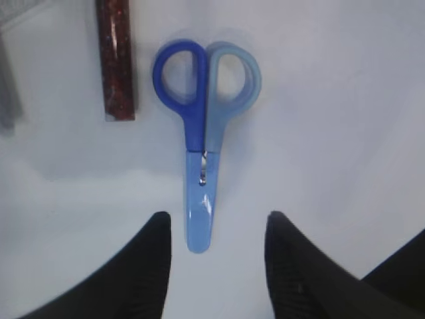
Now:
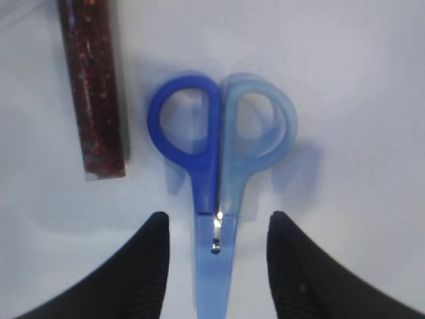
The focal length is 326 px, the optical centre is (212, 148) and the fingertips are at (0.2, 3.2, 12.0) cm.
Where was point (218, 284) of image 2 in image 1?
[204, 211]
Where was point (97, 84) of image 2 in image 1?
[118, 44]
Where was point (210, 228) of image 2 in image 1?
[198, 162]
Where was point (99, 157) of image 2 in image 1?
[116, 102]
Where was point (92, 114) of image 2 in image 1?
[113, 67]
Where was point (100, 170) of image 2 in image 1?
[116, 113]
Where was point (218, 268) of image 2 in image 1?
[205, 196]
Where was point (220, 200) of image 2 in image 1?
[206, 141]
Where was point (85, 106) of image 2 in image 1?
[109, 61]
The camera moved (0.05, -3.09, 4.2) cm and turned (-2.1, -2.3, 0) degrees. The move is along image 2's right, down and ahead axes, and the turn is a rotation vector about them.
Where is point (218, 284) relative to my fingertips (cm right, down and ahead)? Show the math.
Same point in image 1: (204, 211)
Lens distortion: small
Corrected for the turn = (204, 211) rotated by (2.1, 2.3, 0) degrees = (217, 199)
Shift in y = 199 - 284 = -85 px
Pixels from centre = 199 - 148 = 51 px
Depth = (focal length * move down - pixels from centre * move ahead) / shift = (326 * (-3.09) - 51 * 4.2) / (-85) = (-1007.34 - 214.2) / (-85) = -1221.54 / (-85) = 14.4 cm
Right of the camera = (x - centre x) * depth / focal length = (218 - 212) * 14.4 / 326 = 0.3 cm
Down from the camera = (y - centre y) * depth / focal length = (284 - 148) * 14.4 / 326 = 6.0 cm
Offset = (right, down, depth) - fingertips = (0.3, 6.0, 14.4) - (0.2, 3.2, 12.0) = (0.1, 2.8, 2.4) cm
Would closing now pinch that exact spot? no
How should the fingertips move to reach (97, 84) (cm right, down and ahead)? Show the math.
Same point in image 1: (118, 44)
Lens distortion: small
Corrected for the turn = (118, 44) rotated by (2.1, 2.3, 0) degrees = (131, 32)
Shift in y = 32 - 84 = -52 px
Pixels from centre = 32 - 148 = -116 px
Depth = (focal length * move down - pixels from centre * move ahead) / shift = (326 * (-3.09) - (-116) * 4.2) / (-52) = (-1007.34 - (-487.2)) / (-52) = -520.14 / (-52) = 10.0 cm
Right of the camera = (x - centre x) * depth / focal length = (97 - 212) * 10.0 / 326 = -3.5 cm
Down from the camera = (y - centre y) * depth / focal length = (84 - 148) * 10.0 / 326 = -2.0 cm
Offset = (right, down, depth) - fingertips = (-3.5, -2.0, 10.0) - (0.2, 3.2, 12.0) = (-3.7, -5.2, -2.0) cm
Would closing now pinch that exact spot? no
